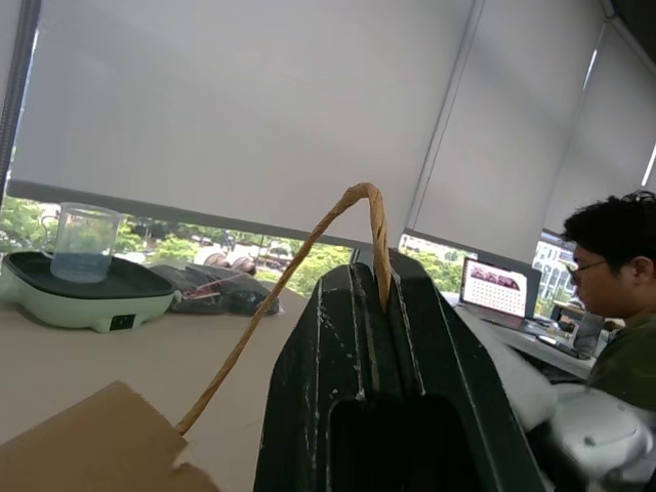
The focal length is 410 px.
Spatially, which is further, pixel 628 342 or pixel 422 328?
pixel 628 342

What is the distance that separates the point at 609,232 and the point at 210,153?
87.3cm

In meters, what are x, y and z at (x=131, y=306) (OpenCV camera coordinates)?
(-0.233, 0.074, 0.484)

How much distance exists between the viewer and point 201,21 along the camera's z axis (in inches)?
30.09

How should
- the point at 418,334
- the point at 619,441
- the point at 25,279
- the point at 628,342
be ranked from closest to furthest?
the point at 418,334, the point at 619,441, the point at 25,279, the point at 628,342

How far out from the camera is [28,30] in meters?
0.561

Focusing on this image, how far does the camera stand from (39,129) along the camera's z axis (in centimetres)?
62.4

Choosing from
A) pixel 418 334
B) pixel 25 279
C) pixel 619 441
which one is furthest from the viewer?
pixel 25 279

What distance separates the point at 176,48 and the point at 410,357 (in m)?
0.835

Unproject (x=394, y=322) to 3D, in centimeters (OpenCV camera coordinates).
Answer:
(1.1, 1.3, 6.7)

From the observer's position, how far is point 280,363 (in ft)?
0.217

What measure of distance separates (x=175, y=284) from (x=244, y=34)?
0.560 metres

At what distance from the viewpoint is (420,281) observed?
0.073m

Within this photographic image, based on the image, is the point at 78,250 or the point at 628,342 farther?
the point at 628,342

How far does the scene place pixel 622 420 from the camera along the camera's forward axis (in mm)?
241

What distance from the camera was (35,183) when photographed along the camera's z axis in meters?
0.632

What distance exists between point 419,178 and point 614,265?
0.702 metres

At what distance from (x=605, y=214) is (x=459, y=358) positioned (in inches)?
40.23

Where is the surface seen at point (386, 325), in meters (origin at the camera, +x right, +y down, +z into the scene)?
(0.010, 0.013, 0.068)

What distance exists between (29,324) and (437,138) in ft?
4.382

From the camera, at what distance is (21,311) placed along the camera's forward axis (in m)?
0.459

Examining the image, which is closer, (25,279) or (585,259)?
(25,279)

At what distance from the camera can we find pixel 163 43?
72.4 centimetres
